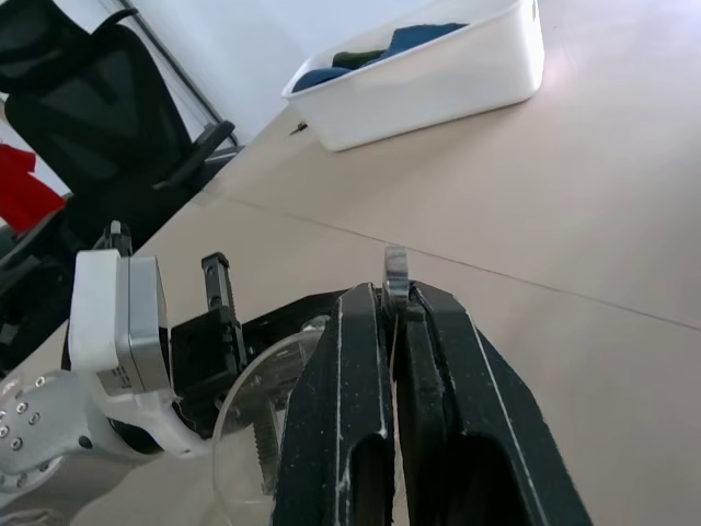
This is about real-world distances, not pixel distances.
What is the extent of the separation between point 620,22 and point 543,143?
18.3 centimetres

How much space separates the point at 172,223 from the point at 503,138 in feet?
1.617

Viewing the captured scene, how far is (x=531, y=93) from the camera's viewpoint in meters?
0.384

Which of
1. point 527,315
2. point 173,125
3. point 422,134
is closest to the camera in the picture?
point 527,315

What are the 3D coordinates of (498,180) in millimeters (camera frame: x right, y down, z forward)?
(121, -64, 337)

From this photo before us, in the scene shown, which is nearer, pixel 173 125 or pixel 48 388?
pixel 48 388

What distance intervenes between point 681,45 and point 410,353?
0.428 m

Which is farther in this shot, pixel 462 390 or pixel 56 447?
pixel 56 447

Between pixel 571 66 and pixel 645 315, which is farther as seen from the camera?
pixel 571 66

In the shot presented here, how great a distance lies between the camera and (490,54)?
0.357m

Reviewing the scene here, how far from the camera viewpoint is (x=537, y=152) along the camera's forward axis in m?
0.336

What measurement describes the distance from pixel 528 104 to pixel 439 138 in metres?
0.083

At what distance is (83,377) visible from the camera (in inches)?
6.08

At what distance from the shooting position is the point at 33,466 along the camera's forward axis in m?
0.196

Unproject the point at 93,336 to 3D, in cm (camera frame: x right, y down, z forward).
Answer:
(-8.6, 2.6, 14.7)

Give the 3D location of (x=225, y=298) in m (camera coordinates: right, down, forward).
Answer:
(-0.058, 0.017, 0.208)

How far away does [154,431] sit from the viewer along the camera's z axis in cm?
19.0

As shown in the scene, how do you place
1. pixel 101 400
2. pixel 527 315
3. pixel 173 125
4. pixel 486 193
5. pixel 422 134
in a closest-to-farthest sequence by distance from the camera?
1. pixel 101 400
2. pixel 527 315
3. pixel 486 193
4. pixel 422 134
5. pixel 173 125

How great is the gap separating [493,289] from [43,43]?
115.1cm

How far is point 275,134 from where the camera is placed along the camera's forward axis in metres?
0.685

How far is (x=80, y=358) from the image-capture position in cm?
14.5

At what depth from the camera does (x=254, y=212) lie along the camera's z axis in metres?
0.528

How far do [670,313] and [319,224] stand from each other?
29.3cm
